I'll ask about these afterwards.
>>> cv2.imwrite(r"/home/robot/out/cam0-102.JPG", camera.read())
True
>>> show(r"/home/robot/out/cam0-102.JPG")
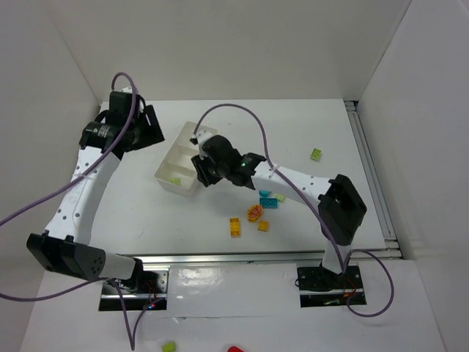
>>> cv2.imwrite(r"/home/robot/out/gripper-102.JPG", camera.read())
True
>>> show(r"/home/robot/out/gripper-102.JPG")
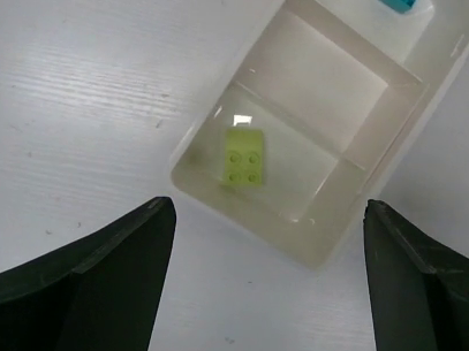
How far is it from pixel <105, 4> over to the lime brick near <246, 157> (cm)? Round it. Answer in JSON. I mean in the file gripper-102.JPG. {"value_cm": 17}
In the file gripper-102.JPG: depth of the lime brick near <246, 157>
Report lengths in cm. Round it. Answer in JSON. {"value_cm": 39}
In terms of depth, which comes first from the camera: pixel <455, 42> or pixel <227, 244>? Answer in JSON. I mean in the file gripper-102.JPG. {"value": "pixel <455, 42>"}
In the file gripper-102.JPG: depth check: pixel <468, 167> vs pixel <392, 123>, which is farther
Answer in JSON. {"value": "pixel <468, 167>"}
